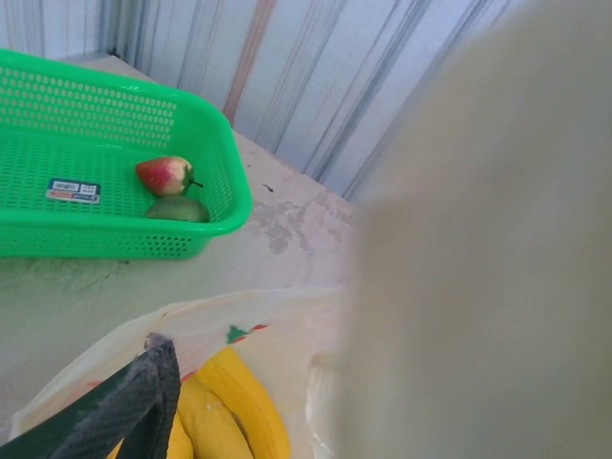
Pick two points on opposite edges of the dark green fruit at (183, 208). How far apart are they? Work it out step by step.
Actual size ~ 6.3 cm
Edge pixels: (152, 206), (207, 210)
Apparent size = sqrt((207 - 152)**2 + (210 - 206)**2) = 55 px
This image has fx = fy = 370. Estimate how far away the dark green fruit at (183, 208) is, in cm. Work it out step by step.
Depth = focal length * actual size / apparent size = 370 * 6.3 / 55 = 42.4 cm
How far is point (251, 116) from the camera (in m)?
0.741
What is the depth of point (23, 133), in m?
0.475
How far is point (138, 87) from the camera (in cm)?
49.4
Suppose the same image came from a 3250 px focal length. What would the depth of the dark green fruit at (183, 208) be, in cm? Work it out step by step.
Depth = focal length * actual size / apparent size = 3250 * 6.3 / 55 = 372.3 cm
